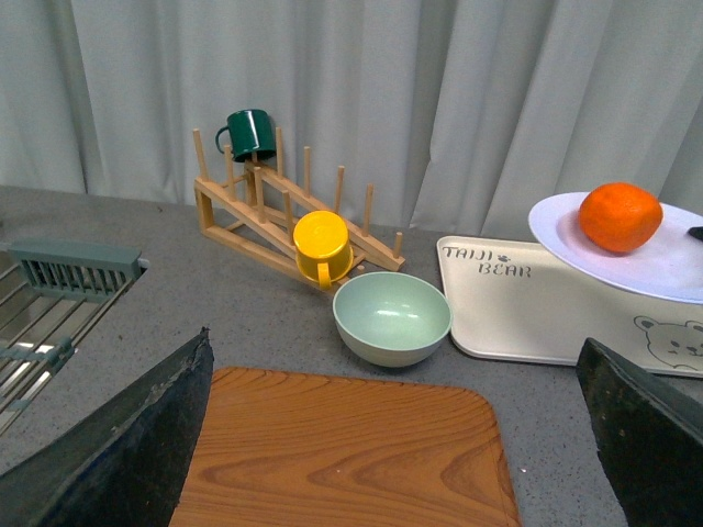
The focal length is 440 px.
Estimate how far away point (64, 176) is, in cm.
81.5
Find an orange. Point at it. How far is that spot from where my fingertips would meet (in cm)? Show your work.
Where the fingertips would meet: at (395, 349), depth ≈ 10.2 cm
Orange: at (621, 214), depth ≈ 44.4 cm
Ahead = object depth − fingertip depth = 44.4 − 10.2 = 34.2 cm
Right of the fingertips ≈ 26.5 cm
Down from the fingertips ≈ -7.5 cm
Total distance = √(ahead² + right² + down²) = √(34.2² + 26.5² + (-7.5)²) = 43.9 cm
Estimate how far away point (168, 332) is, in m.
0.525
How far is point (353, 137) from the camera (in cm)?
70.8
